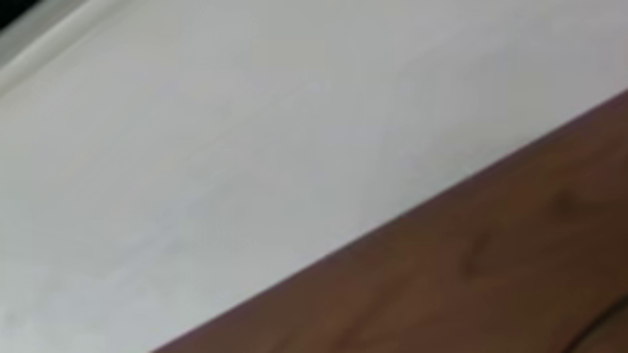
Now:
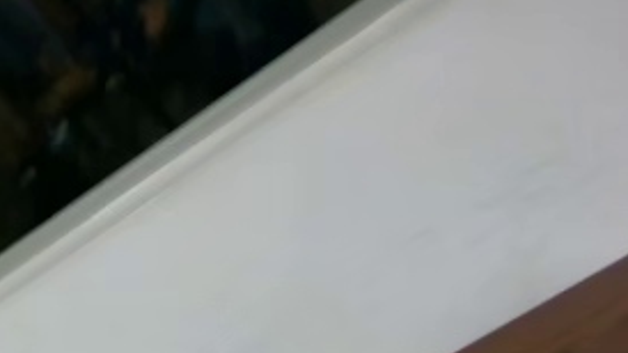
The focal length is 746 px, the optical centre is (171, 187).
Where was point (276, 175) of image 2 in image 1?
out of view
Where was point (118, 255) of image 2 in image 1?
[56, 100]
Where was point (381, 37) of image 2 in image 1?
out of view
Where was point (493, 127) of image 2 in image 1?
out of view
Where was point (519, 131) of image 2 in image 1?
out of view
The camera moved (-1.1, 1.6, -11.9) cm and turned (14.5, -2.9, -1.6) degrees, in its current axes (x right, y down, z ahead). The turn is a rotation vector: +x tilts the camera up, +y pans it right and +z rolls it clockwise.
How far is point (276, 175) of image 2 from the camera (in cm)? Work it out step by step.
Same point in image 1: out of view, so can't triangulate
Depth by eye ≈ 71.3 cm
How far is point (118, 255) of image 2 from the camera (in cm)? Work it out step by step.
Same point in image 1: (56, 100)
Lens distortion: small
Without the rotation = (56, 100) rotated by (-14.5, 2.9, 1.6) degrees = (94, 287)
Disparity in y = 287 − 255 = 32 px
Pixels from centre = 287 − 187 = 100 px
Depth = (focal length × move down − pixels from centre × move ahead) ÷ disparity = (746 × 1.6 − 100 × (-11.9)) ÷ 32 = (1193.6 − (-1190)) ÷ 32 = 2383.6 ÷ 32 = 74.5 cm
